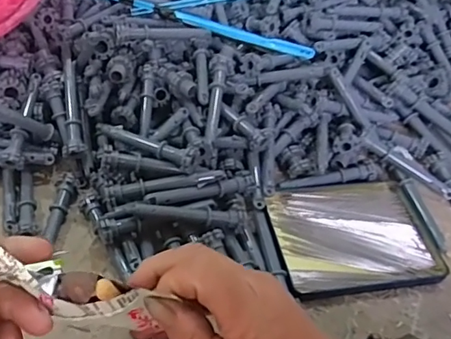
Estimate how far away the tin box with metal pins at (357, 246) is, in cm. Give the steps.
Opposite edges: (279, 252), (429, 232)
Physical size ≈ 12.6 cm
Size in the image = √((429 − 279)² + (252 − 232)²) = 151 px
Focal length ≈ 500 px
Distance from the camera = focal length × physical size ÷ size in the image = 500 × 12.6 ÷ 151 = 41.7 cm
